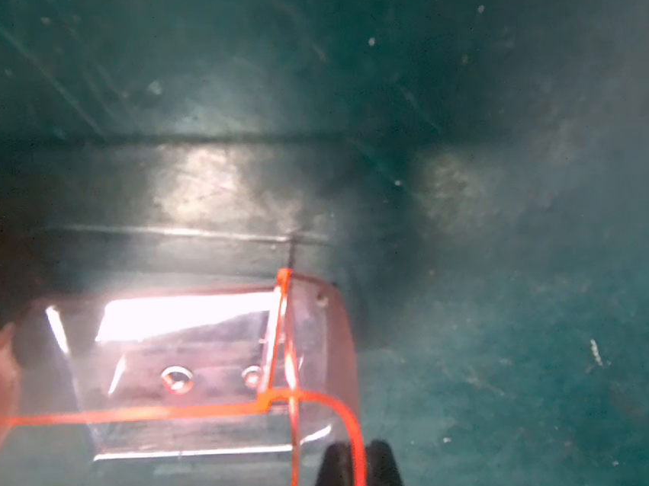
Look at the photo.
- real distance point (22, 7) to point (189, 269): 0.050 metres
- farther from camera (point (573, 253) vs point (327, 49)): point (573, 253)
- distance from camera to point (537, 103): 0.079 metres
- measured distance point (537, 103) to point (415, 68): 0.021 metres
- point (463, 250) or point (22, 7) farther away: point (463, 250)
- camera-to-point (415, 68) distance: 0.077 metres
